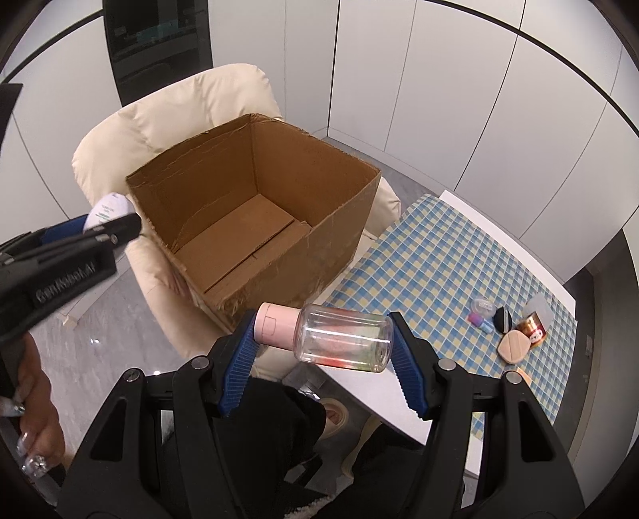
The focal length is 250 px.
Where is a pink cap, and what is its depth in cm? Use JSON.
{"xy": [276, 321], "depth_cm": 10.0}
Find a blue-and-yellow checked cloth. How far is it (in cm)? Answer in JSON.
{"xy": [433, 260], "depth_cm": 45.3}
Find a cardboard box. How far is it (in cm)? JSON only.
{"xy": [254, 206], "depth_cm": 55.1}
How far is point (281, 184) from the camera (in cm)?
49.5
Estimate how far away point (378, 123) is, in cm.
121.2
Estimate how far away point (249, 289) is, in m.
0.22
